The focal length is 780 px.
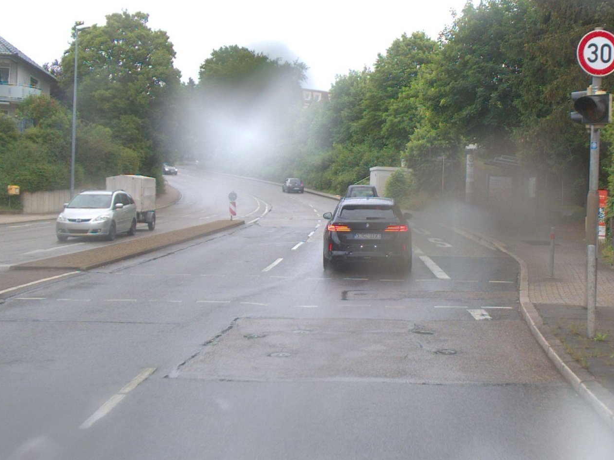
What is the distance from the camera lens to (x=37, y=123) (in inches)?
1967

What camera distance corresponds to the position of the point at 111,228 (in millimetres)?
26631

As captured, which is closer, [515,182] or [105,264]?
[105,264]

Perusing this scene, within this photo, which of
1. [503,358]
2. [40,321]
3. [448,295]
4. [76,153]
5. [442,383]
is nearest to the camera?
[442,383]

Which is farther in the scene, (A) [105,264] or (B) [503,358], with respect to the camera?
(A) [105,264]

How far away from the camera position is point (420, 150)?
53.3 meters

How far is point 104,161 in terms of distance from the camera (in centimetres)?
5148

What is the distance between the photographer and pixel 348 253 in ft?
50.7

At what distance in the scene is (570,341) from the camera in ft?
26.1

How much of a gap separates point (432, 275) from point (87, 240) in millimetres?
14650

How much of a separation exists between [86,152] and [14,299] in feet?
127

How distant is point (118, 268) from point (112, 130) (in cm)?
4334

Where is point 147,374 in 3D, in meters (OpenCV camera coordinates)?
(-1.43, 1.24, 7.26)

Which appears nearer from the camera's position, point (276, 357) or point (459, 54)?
point (276, 357)

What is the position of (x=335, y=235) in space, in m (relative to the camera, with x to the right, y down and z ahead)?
(0.57, 0.10, 15.52)

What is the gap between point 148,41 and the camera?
60592mm

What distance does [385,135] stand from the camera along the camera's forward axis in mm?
75133

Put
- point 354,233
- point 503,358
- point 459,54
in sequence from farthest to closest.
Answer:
point 459,54, point 354,233, point 503,358

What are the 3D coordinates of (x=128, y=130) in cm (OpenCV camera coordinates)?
(-1304, -696, 5840)

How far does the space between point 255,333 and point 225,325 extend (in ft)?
2.30

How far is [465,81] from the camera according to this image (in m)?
41.0

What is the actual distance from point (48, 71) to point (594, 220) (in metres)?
58.6

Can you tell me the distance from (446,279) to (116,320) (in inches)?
280
